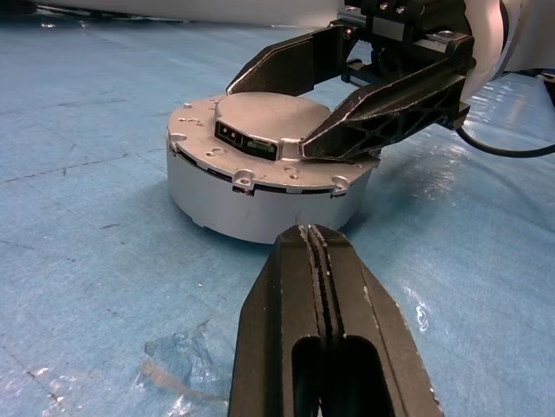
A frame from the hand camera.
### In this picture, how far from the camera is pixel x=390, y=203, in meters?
Approximately 0.198 m.

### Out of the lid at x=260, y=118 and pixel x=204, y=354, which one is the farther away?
The lid at x=260, y=118.

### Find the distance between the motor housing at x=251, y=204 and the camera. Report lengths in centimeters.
Approximately 12.6 cm.

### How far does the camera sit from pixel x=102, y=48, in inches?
Approximately 15.8 in.

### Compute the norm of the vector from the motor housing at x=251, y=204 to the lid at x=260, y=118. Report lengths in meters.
Approximately 0.039 m.

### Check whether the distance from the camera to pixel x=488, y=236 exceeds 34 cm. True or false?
False.

